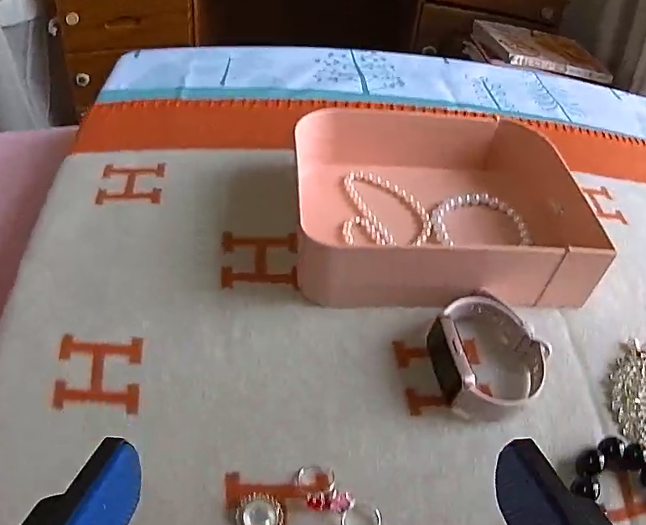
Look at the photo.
(1) Identify the one closer to the camera: pixel (105, 422) or the pink box at (448, 269).
Solution: pixel (105, 422)
(2) Could you estimate how far the pink watch at (487, 362) is from the camera in cm? Number only.
Solution: 26
(3) I want to know how far pixel (390, 268) is from the camera. Answer in cm. Number only.
Solution: 26
(4) How far is pixel (326, 214) from where the picture was taken in cm? Number only.
Solution: 32
